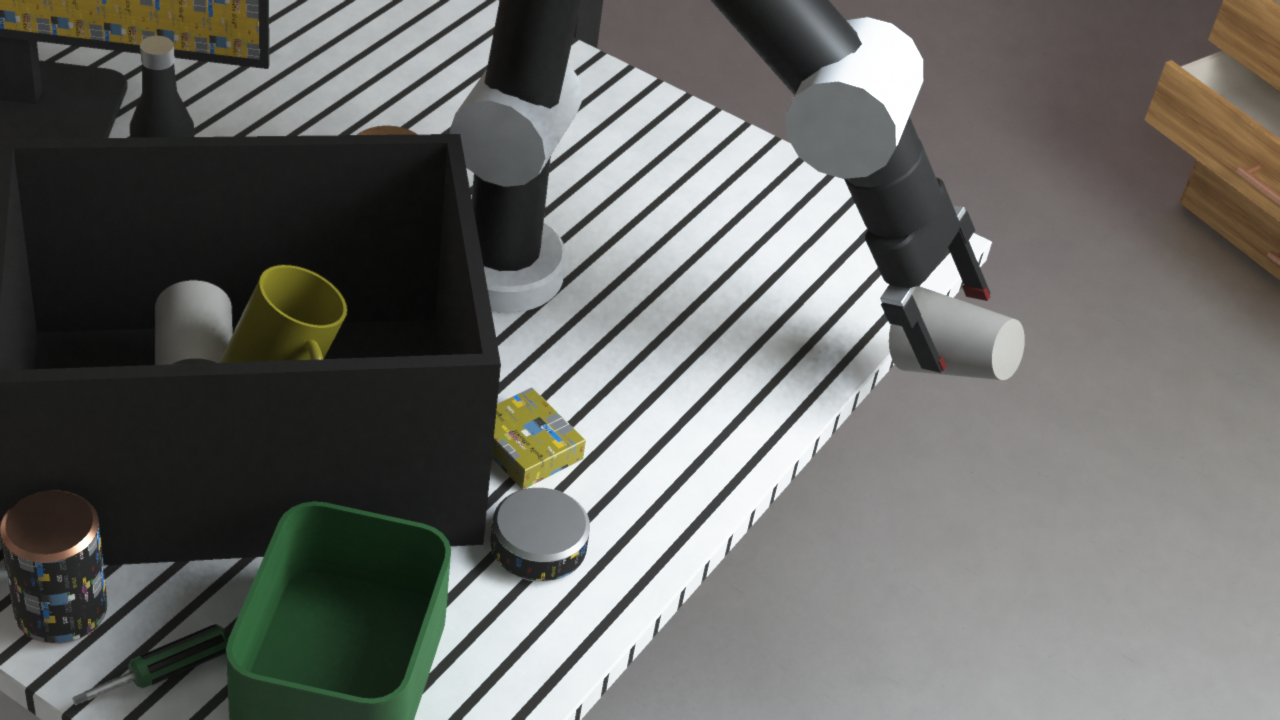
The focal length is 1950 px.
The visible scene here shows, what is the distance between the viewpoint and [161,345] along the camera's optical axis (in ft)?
5.61

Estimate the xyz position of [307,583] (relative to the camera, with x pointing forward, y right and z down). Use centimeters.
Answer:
(164.8, -28.1, 18.9)

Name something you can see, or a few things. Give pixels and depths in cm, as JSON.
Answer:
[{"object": "bin", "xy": [339, 618], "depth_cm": 162.6}, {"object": "can", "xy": [54, 566], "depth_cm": 150.8}]

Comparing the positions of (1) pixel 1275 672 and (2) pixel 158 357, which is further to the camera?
(1) pixel 1275 672

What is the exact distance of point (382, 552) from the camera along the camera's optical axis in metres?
1.63

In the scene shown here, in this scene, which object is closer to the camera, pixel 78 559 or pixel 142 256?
pixel 78 559

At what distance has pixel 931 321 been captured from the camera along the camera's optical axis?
71.51 inches

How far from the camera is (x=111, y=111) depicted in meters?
2.06

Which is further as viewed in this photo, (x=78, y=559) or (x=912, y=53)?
(x=912, y=53)

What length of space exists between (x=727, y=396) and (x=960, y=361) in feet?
0.75

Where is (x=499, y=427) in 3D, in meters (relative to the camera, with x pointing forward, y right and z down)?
(1.774, -0.128, 0.061)

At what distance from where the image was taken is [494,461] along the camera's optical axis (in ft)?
5.84

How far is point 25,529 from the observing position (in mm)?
1518

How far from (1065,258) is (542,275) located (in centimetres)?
139.1

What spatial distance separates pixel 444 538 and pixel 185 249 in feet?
1.33

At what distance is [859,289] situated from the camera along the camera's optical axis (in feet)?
6.61

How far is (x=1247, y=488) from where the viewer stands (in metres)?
2.75

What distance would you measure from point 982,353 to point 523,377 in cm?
43.3
